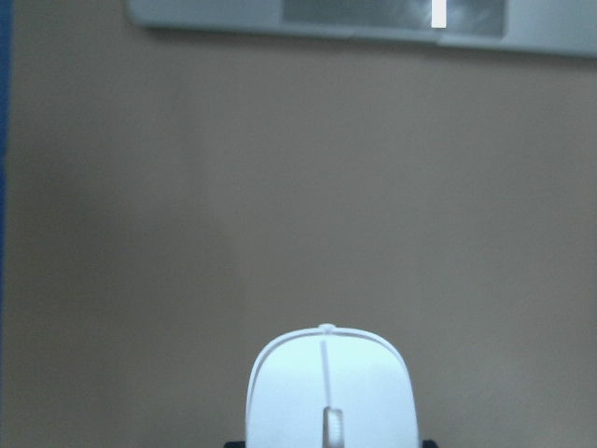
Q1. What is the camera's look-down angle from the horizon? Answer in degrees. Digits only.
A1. 84

